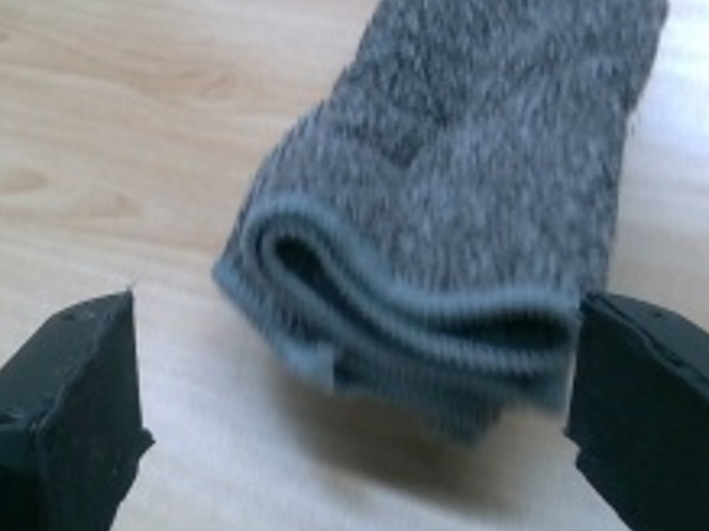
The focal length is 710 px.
dist the surface at x=273, y=105 to the surface at x=157, y=66 ... 2.1 inches.
the surface at x=43, y=92 range from camera ... 10.2 inches.
farther object (the surface at x=403, y=344 | the surface at x=40, y=529) ... The surface at x=403, y=344.
the surface at x=24, y=419 camera distance ... 2.6 inches.
depth margin the surface at x=273, y=105 over the surface at x=11, y=519 ... 6.9 inches.
est. distance the surface at x=403, y=344 to the surface at x=40, y=529 ... 3.3 inches.
the surface at x=11, y=519–the surface at x=43, y=92 distance ... 9.0 inches.
